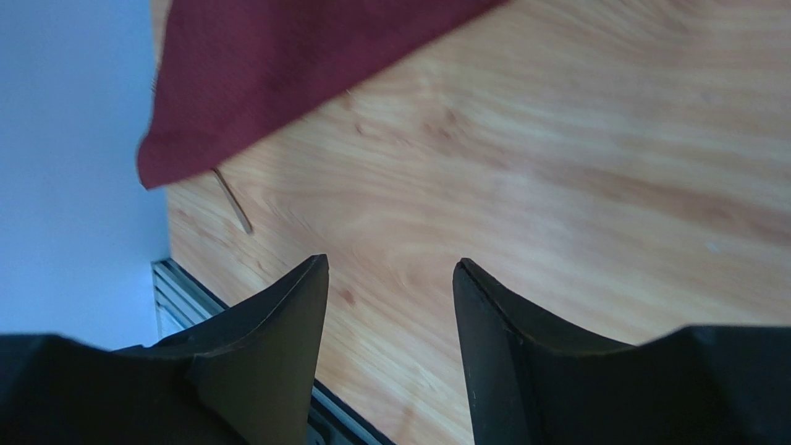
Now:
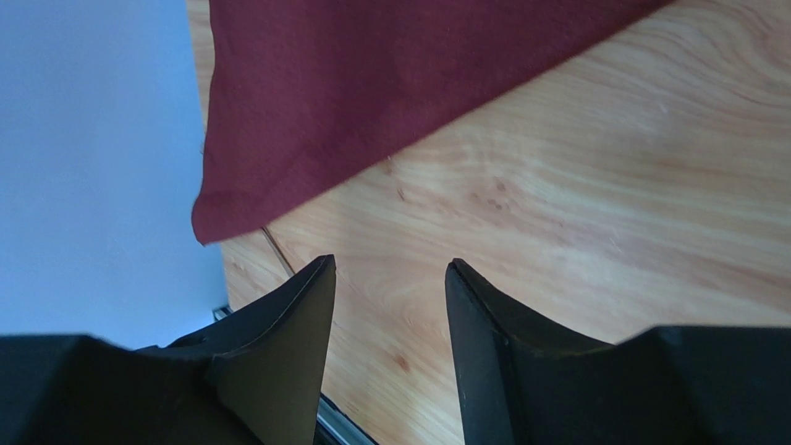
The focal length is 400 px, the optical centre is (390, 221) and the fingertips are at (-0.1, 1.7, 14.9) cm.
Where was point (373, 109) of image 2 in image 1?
[336, 43]
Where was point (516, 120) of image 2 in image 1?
[468, 53]
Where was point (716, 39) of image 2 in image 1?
out of view
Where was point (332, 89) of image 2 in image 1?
[296, 22]
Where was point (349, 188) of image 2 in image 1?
[306, 124]
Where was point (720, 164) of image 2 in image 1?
[629, 91]
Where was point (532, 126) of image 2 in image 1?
[482, 59]
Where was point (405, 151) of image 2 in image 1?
[364, 85]
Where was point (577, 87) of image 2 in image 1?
[523, 23]
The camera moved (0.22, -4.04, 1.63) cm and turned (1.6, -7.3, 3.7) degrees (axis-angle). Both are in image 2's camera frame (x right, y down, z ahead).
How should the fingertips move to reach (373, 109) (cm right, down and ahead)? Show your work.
Match in image 1: (336, 43)
Lens distortion: small
Without the rotation = (336, 43) rotated by (-1.6, 7.3, -3.7) degrees = (377, 60)
Parallax in y = 60 - 109 = -49 px
Pixels from centre = 60 - 221 = -161 px
Depth = (focal length × move down - pixels from centre × move ahead) / parallax = (400 × (-4.04) - (-161) × 1.63) / (-49) = (-1616 - (-262.43)) / (-49) = -1353.57 / (-49) = 27.6 cm
Right of the camera = (x - centre x) × depth / focal length = (373 - 390) × 27.6 / 400 = -1.2 cm
Down from the camera = (y - centre y) × depth / focal length = (109 - 221) × 27.6 / 400 = -7.7 cm
From the fingertips = (right, down, depth) - fingertips = (-1.2, -7.7, 27.6) - (-0.1, 1.7, 14.9) = (-1.1, -9.4, 12.7) cm
Would the fingertips close on that exact spot? no
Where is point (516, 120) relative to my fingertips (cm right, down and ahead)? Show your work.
Match in image 1: (468, 53)
Lens distortion: small
Without the rotation = (468, 53) rotated by (-1.6, 7.3, -3.7) degrees = (510, 54)
Parallax in y = 54 - 120 = -66 px
Pixels from centre = 54 - 221 = -167 px
Depth = (focal length × move down - pixels from centre × move ahead) / parallax = (400 × (-4.04) - (-167) × 1.63) / (-66) = (-1616 - (-272.21)) / (-66) = -1343.79 / (-66) = 20.4 cm
Right of the camera = (x - centre x) × depth / focal length = (516 - 390) × 20.4 / 400 = 6.4 cm
Down from the camera = (y - centre y) × depth / focal length = (120 - 221) × 20.4 / 400 = -5.2 cm
From the fingertips = (right, down, depth) - fingertips = (6.4, -5.2, 20.4) - (-0.1, 1.7, 14.9) = (6.5, -6.9, 5.5) cm
Would the fingertips close on that exact spot? no
